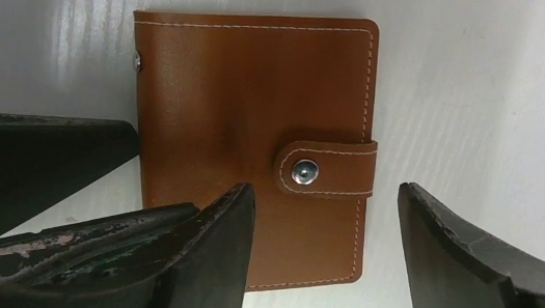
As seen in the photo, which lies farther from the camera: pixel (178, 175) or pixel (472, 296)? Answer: Pixel (178, 175).
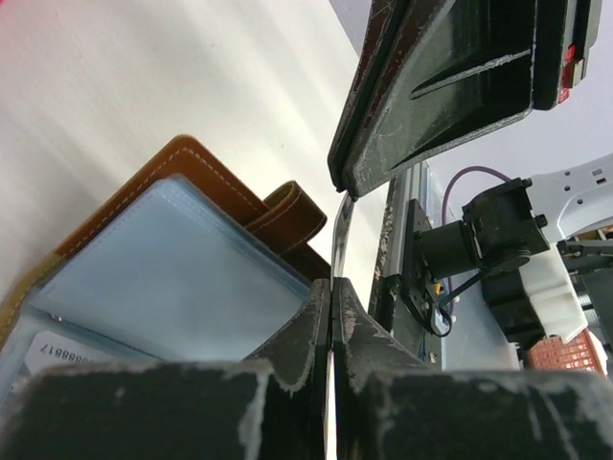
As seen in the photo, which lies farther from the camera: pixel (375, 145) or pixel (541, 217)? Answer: Pixel (541, 217).
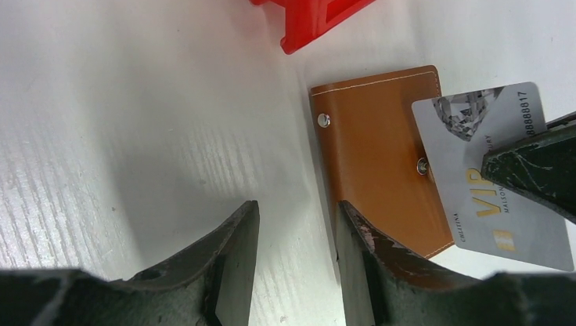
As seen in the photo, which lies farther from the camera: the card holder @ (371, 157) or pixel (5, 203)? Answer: The card holder @ (371, 157).
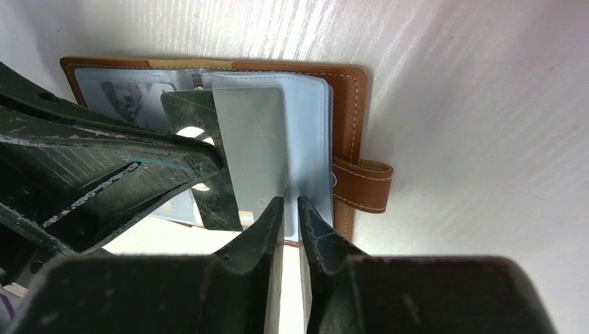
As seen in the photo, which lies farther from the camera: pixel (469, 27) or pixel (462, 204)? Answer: Pixel (462, 204).
